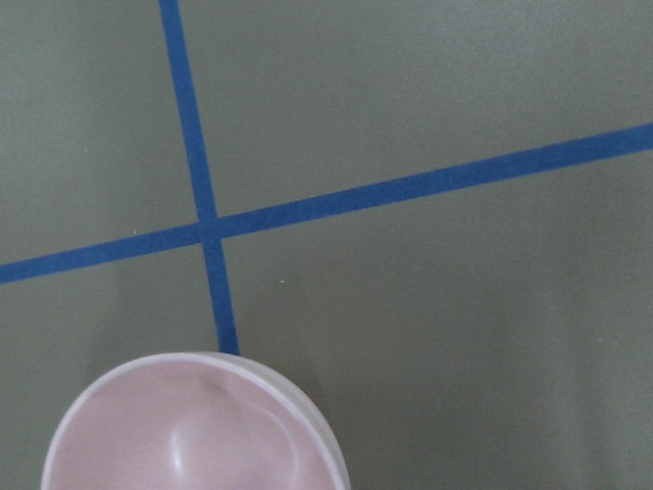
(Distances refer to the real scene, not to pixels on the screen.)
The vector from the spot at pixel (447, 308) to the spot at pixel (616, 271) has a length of 67 millimeters.
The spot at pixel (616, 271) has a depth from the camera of 185 millimeters.
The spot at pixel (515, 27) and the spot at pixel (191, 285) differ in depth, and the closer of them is the spot at pixel (515, 27).
